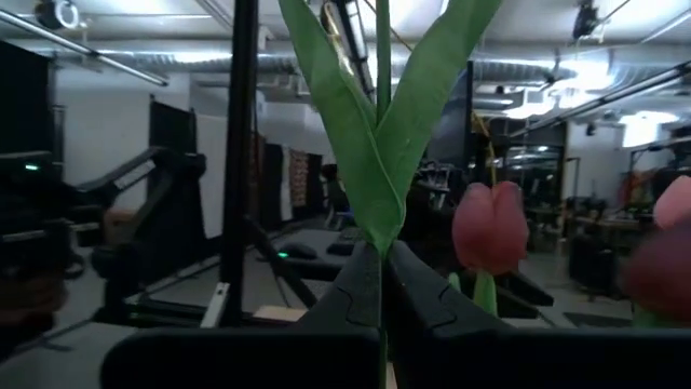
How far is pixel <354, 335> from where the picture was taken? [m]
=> It's roughly 0.035m from the lens.
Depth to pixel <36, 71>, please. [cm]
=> Roughly 222.2cm from the viewpoint.
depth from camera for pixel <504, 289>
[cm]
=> Estimated at 38.5cm.
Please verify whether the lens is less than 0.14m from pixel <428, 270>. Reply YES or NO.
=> YES.
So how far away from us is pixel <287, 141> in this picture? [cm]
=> Maybe 524.9cm.
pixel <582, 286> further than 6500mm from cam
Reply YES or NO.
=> NO.
